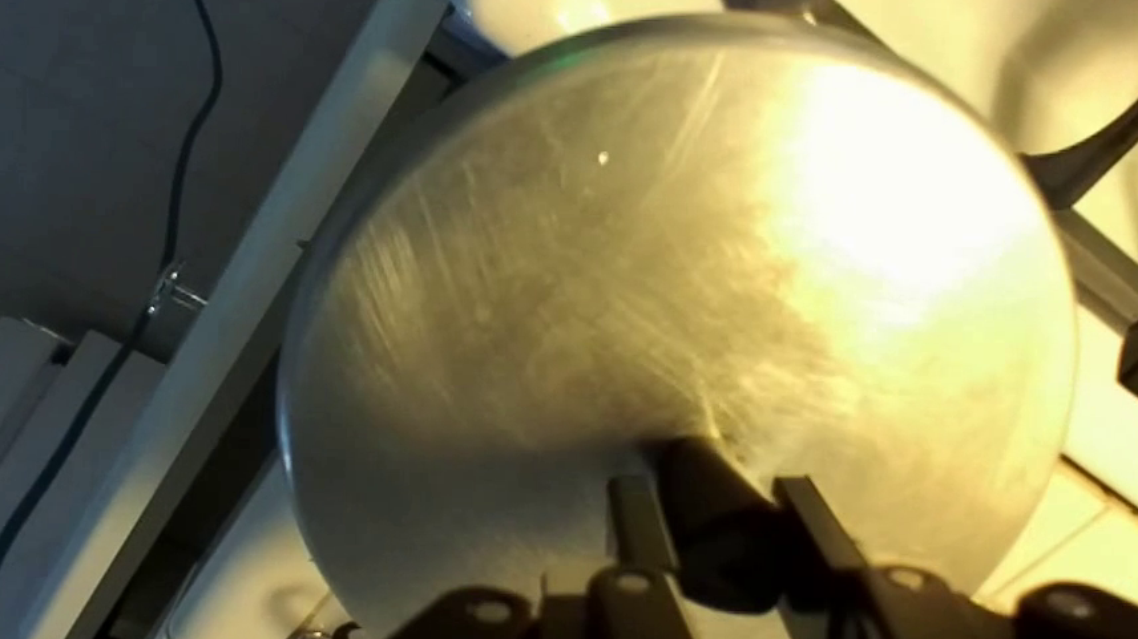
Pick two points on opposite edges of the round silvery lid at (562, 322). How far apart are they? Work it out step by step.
Actual size: about 13.8 cm
Edges: (286, 342), (1070, 286)
Apparent size = sqrt((1070 - 286)^2 + (342 - 286)^2) = 786 px
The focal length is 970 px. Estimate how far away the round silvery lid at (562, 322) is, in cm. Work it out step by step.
Depth = focal length * actual size / apparent size = 970 * 13.8 / 786 = 17.0 cm
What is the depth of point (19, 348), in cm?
120.4
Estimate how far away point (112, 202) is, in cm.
123.2
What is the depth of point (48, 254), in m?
1.27
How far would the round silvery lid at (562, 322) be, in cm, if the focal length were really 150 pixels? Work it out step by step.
Depth = focal length * actual size / apparent size = 150 * 13.8 / 786 = 2.6 cm
